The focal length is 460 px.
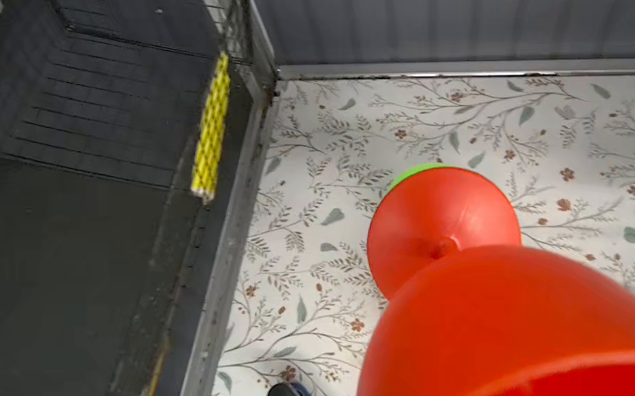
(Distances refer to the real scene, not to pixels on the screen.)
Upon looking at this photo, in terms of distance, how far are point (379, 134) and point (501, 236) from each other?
1.408ft

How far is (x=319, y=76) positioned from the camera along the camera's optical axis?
0.710 m

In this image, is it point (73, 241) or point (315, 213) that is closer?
point (73, 241)

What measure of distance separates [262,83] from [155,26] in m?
0.245

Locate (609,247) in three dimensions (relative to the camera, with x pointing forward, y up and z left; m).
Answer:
(0.492, -0.052, -0.326)

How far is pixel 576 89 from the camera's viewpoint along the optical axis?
591 mm

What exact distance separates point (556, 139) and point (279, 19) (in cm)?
41.3

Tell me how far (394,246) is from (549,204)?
392 mm

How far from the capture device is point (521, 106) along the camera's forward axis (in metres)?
0.599

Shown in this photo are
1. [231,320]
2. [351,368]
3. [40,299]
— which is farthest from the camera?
[231,320]

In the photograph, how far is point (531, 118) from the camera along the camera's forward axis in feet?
1.927

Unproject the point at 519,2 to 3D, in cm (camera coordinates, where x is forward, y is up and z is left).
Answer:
(58.2, 23.4, -26.0)

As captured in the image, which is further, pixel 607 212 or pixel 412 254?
pixel 607 212

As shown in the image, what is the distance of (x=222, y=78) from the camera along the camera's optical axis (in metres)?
0.356

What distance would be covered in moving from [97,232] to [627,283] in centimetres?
50.2

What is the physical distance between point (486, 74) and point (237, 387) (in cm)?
49.9

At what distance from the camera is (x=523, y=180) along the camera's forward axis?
0.552m

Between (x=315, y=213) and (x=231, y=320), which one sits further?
(x=315, y=213)

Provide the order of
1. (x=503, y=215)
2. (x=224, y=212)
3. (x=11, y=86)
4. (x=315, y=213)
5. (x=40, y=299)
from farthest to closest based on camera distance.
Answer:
(x=224, y=212) > (x=315, y=213) > (x=11, y=86) > (x=40, y=299) > (x=503, y=215)

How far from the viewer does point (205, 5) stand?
61.6cm

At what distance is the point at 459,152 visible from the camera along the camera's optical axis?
1.935 feet

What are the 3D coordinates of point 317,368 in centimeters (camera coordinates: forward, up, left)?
(51.1, -17.7, -0.1)

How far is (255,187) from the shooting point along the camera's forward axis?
25.16 inches
